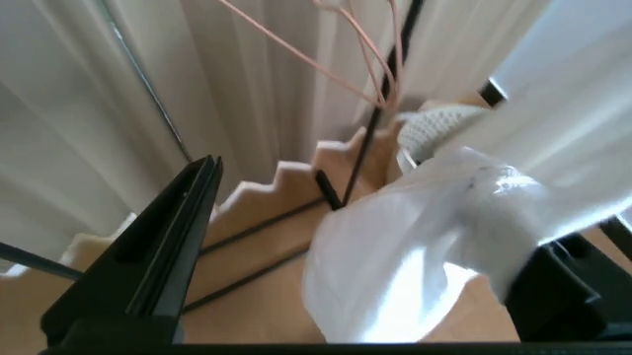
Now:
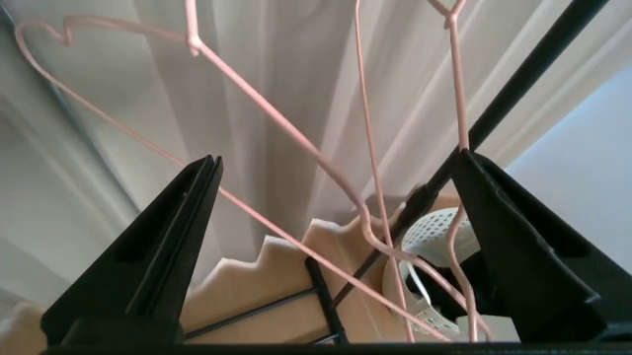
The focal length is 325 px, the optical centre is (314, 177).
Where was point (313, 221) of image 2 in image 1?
[319, 144]
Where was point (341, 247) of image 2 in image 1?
[346, 162]
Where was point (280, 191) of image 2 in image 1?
[284, 106]
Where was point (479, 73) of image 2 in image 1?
out of view
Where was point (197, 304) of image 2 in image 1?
[223, 221]
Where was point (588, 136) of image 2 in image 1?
[570, 23]
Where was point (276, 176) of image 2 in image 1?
[278, 89]
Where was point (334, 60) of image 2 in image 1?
out of view
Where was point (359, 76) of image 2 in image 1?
out of view
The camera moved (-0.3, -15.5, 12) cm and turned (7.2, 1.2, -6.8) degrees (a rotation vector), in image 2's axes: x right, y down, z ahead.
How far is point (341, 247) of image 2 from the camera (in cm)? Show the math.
In image 1: (346, 162)
Lens distortion: small
Without the rotation = (346, 162) rotated by (-7.2, -1.2, 6.8) degrees = (338, 206)
Parallax in y = 206 − 247 = -41 px
Pixels from centre = 206 − 177 = 29 px
Depth = (focal length × move down − pixels from centre × move ahead) ÷ parallax = (325 × (-15.5) − 29 × 12) ÷ (-41) = (-5037.5 − 348) ÷ (-41) = -5385.5 ÷ (-41) = 131.4 cm
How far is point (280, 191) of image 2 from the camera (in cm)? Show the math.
In image 1: (284, 106)
Lens distortion: small
Without the rotation = (284, 106) rotated by (-7.2, -1.2, 6.8) degrees = (284, 144)
Parallax in y = 144 − 191 = -47 px
Pixels from centre = 144 − 177 = -33 px
Depth = (focal length × move down − pixels from centre × move ahead) ÷ parallax = (325 × (-15.5) − (-33) × 12) ÷ (-47) = (-5037.5 − (-396)) ÷ (-47) = -4641.5 ÷ (-47) = 98.8 cm
